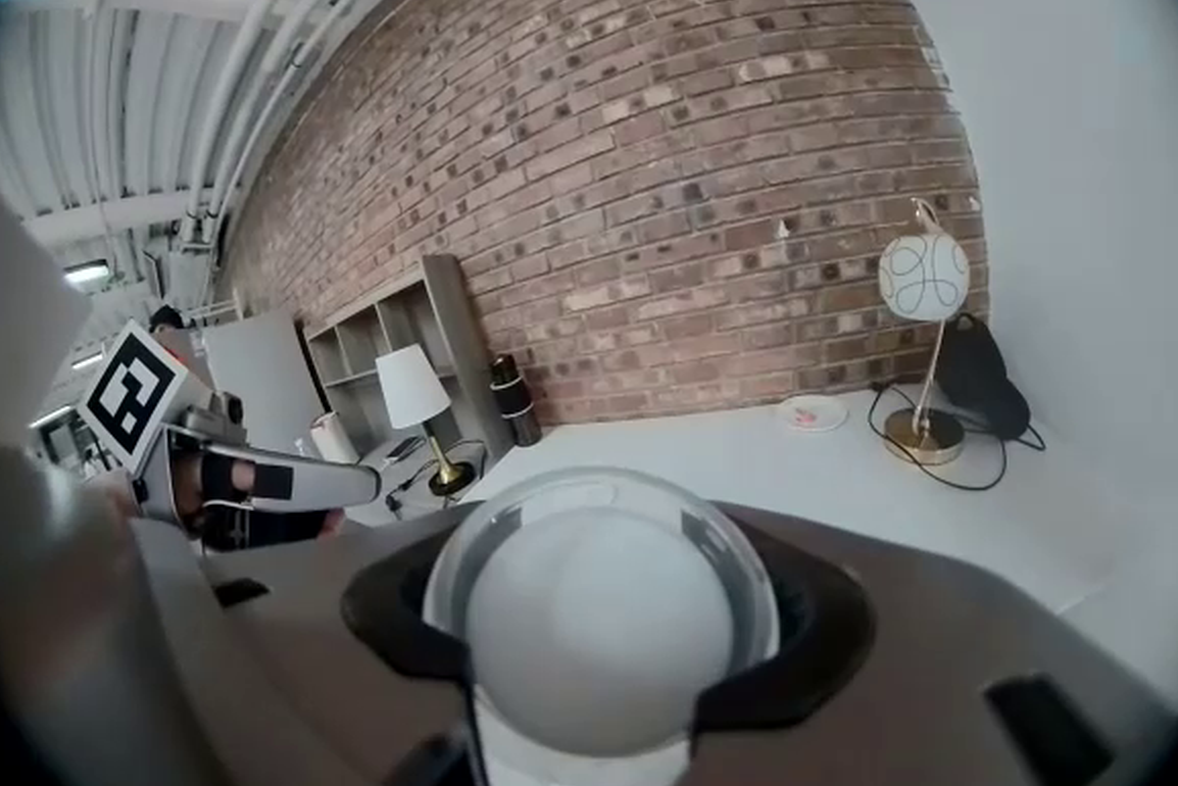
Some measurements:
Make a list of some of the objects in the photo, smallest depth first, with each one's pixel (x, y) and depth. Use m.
- white plate: [811, 413], 0.592 m
- white shade lamp: [413, 393], 0.656 m
- black bottle: [513, 397], 0.794 m
- gray cubby shelf: [429, 307], 0.933 m

